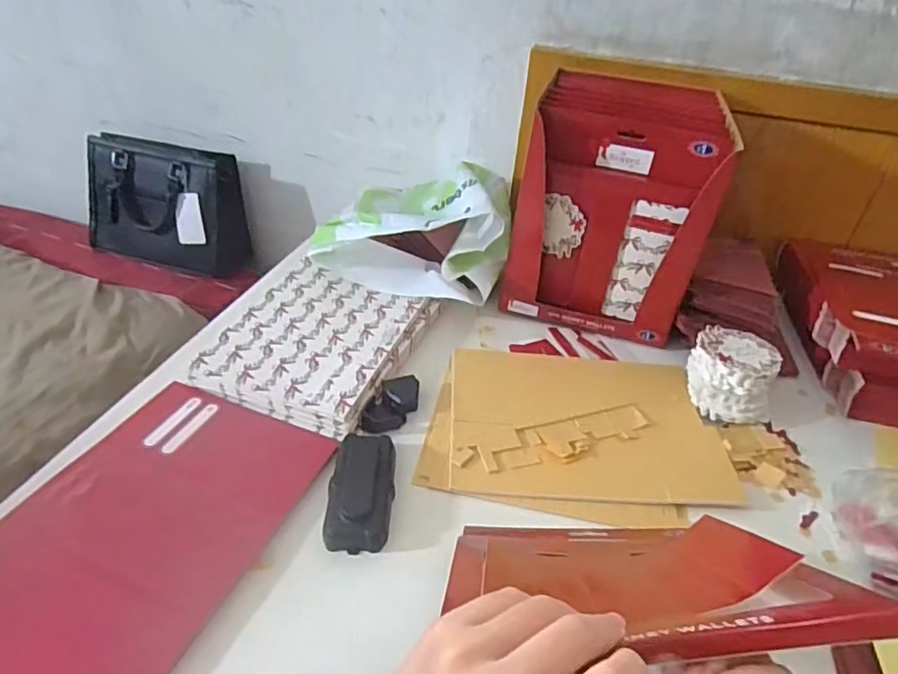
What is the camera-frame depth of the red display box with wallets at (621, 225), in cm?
66.6
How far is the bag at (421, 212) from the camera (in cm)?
75.6
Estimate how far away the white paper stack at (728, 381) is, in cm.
59.1
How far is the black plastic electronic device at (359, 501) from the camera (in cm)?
48.4
